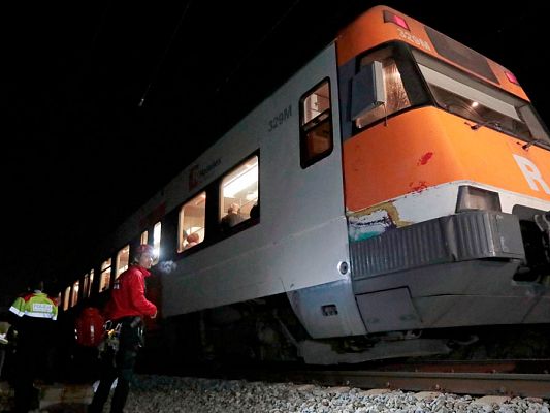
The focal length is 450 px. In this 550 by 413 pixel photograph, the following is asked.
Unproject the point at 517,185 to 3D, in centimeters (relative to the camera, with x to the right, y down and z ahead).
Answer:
(194, -17, 347)

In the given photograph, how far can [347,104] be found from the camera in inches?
157

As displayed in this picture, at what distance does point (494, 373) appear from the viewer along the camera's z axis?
322cm

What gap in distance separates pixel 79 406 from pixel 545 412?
4017 mm

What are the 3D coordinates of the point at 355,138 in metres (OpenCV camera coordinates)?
(0.69, -0.58, 3.82)

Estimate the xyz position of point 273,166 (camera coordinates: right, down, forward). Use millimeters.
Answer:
(-8, -430, 4898)

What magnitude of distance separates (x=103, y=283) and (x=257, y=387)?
26.9ft

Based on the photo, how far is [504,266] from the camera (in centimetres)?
303

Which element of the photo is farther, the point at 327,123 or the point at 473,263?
the point at 327,123

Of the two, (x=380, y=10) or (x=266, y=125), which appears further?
(x=266, y=125)

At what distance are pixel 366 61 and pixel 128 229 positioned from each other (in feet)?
25.3

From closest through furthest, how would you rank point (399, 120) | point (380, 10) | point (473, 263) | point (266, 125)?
point (473, 263) < point (399, 120) < point (380, 10) < point (266, 125)

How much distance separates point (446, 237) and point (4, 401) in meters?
5.37

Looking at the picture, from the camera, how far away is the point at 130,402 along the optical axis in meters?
4.51

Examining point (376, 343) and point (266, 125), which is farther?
point (266, 125)

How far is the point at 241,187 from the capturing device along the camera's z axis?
5744mm

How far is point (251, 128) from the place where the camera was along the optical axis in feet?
18.2

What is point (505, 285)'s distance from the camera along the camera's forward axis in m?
3.24

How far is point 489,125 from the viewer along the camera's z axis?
387 cm

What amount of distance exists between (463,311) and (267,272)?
2.00 meters

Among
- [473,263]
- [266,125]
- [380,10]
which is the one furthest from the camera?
[266,125]

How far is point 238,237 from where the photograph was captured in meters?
5.35

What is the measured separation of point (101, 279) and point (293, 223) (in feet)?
29.2
